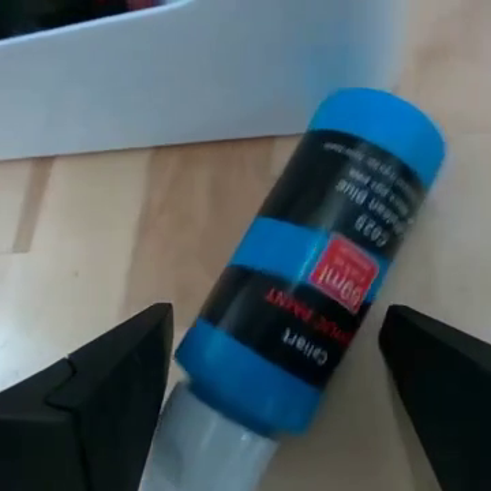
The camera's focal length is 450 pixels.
the label @ (347, 195) max extent ... 0.051 m.
the label @ (347, 195) grasp width ... 0.031 m.
the blue bottle @ (265, 341) / the label @ (347, 195) distance ... 0.036 m.
